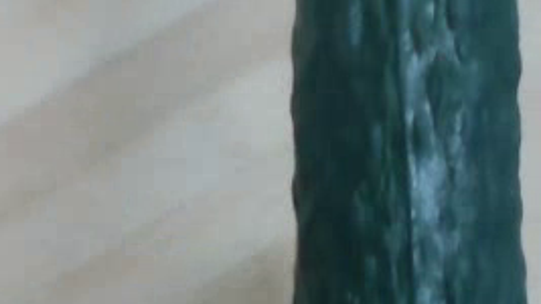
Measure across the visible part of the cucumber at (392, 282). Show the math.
Actual span ≈ 3.1 cm
Opposite edges: (297, 286), (524, 278)
Apparent span = √((524 - 297)² + (286 - 278)²) = 227 px
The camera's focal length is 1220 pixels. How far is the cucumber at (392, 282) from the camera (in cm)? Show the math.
Distance from the camera = focal length · actual span / apparent span = 1220 · 3.1 / 227 = 16.7 cm
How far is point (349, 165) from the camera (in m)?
0.162
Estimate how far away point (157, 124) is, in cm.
35.6
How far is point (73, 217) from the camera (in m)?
0.352
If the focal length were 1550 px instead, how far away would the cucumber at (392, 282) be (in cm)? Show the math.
Distance from the camera = focal length · actual span / apparent span = 1550 · 3.1 / 227 = 21.2 cm
